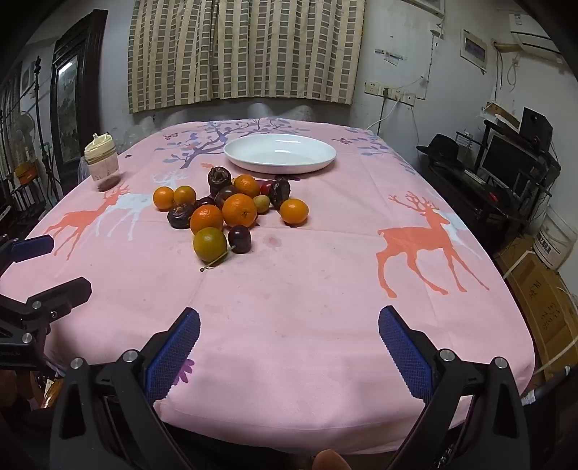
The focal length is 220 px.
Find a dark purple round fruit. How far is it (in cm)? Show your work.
Pixel: (239, 235)
Edges: (236, 225), (243, 253)
Apparent size = √((243 - 236)² + (253 - 225)²) = 29 px
True size ≈ 3.3 cm
Depth = focal length × true size / apparent size = 220 × 3.3 / 29 = 25.0 cm
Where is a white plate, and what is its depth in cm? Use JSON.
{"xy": [275, 154], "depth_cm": 51.4}
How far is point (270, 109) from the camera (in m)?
1.141
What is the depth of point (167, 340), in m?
0.074
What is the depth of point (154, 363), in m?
0.061
